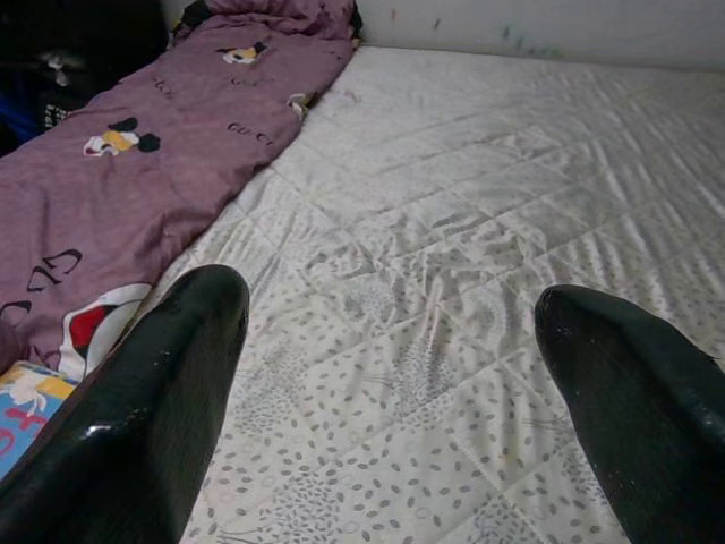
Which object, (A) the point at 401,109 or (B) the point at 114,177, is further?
(A) the point at 401,109

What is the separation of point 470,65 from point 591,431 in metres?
1.237

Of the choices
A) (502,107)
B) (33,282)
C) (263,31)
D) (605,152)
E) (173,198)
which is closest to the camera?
(33,282)

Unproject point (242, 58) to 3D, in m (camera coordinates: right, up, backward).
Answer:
(-0.285, 0.508, -1.076)

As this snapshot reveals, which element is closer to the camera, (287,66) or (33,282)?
(33,282)

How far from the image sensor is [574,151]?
82.1cm

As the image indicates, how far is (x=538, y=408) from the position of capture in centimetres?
42.9

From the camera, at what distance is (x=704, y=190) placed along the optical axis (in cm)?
73.2

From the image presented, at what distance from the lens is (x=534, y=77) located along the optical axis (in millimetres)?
1106

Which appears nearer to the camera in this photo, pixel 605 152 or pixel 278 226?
pixel 278 226

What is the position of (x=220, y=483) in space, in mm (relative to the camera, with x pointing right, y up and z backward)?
(-119, -172, -378)

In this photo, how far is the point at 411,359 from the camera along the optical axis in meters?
0.471

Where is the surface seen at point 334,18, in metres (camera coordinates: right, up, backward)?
(-0.075, 0.649, -1.161)

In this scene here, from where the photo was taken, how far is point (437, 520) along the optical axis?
356 mm

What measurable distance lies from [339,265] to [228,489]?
289 millimetres

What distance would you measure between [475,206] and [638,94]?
0.658 m

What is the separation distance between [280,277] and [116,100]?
61.8 cm

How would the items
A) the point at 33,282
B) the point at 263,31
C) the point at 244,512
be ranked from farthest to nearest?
the point at 263,31, the point at 33,282, the point at 244,512

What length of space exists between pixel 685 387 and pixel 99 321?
51.9cm

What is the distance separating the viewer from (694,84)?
109.0cm

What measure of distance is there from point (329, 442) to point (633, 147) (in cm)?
78.1

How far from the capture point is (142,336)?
0.229 feet

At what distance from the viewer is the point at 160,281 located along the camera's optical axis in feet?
1.823
